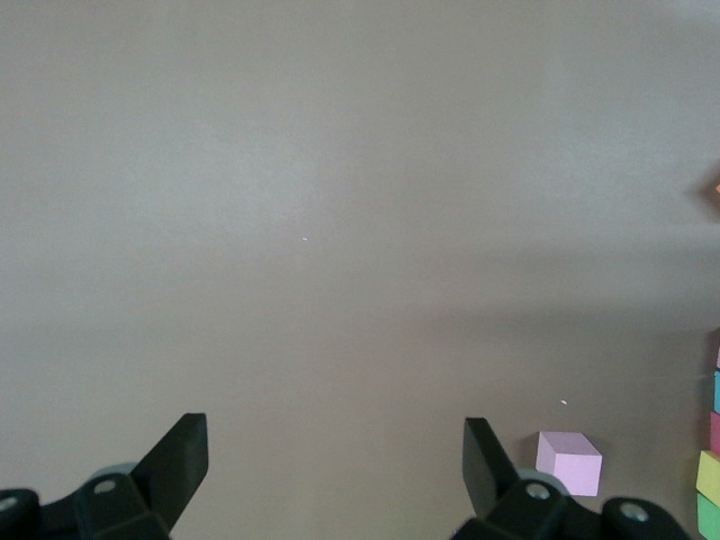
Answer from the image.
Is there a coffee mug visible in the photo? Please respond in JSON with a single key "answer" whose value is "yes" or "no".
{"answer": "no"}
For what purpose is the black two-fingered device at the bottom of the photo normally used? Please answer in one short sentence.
It is normally used for grasping and holding objects.
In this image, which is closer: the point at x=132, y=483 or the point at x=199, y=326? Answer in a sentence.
Weighing the point at x=132, y=483 against the point at x=199, y=326 for camera distance, the nearer is the point at x=132, y=483.
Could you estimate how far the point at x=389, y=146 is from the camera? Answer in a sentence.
The distance between the lens and the point at x=389, y=146 is 58.6 cm.
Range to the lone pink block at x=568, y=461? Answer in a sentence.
From the viewpoint of this photo, the lone pink block at x=568, y=461 is 57.1 cm away.
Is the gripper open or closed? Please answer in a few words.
The gripper is open.
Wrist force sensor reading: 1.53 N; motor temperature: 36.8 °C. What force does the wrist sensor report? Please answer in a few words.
1.53 N
